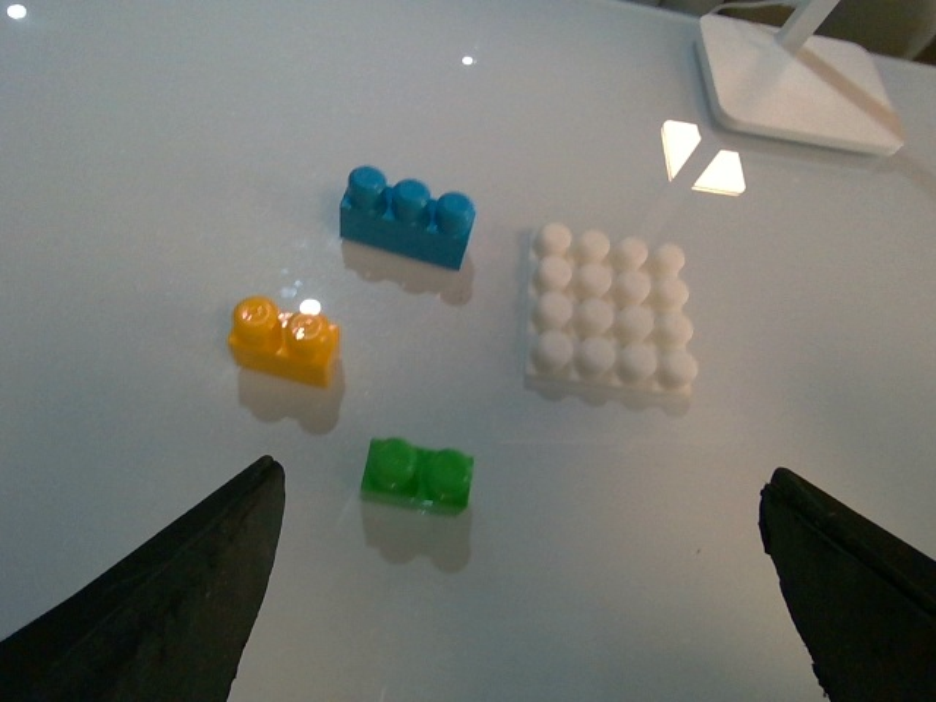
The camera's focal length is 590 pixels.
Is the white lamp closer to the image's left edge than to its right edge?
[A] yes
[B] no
B
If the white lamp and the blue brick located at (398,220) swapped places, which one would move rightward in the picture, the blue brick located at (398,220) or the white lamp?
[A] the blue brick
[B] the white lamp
A
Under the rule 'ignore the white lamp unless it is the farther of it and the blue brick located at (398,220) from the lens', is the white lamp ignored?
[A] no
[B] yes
A
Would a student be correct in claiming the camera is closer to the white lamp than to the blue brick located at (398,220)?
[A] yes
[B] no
B
